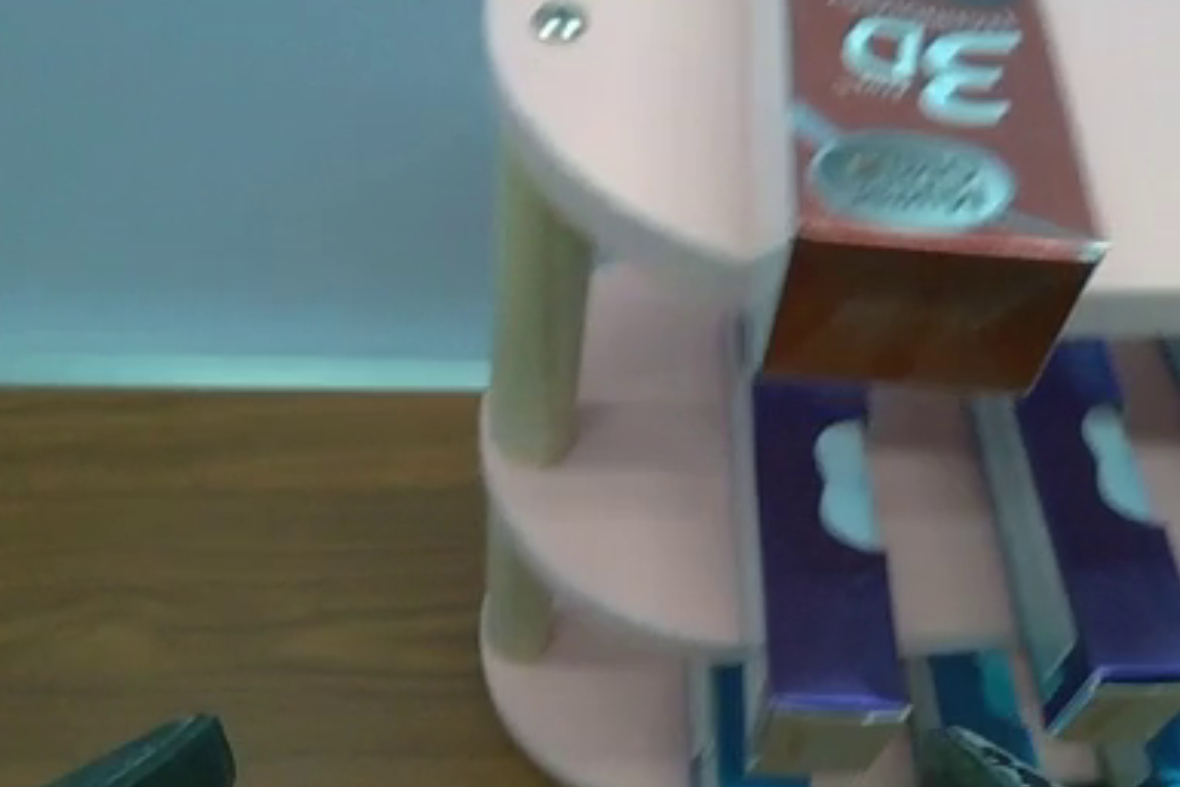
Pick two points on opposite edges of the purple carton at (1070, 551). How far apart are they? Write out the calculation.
Physical size ~ 5.0 cm
Edges: (1008, 569), (1161, 525)
Size in the image = sqrt((1161 - 1008)**2 + (569 - 525)**2) = 159 px
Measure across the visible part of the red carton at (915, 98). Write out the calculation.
Physical size ~ 5.4 cm
Edges: (793, 95), (1066, 103)
Size in the image = sqrt((1066 - 793)**2 + (103 - 95)**2) = 273 px
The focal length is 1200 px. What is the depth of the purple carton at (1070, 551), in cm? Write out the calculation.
Distance from the camera = focal length * physical size / size in the image = 1200 * 5.0 / 159 = 37.7 cm
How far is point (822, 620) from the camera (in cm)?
35.0
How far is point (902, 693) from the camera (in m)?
0.34
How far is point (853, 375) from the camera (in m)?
0.23
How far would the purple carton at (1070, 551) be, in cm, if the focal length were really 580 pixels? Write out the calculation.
Distance from the camera = focal length * physical size / size in the image = 580 * 5.0 / 159 = 18.2 cm
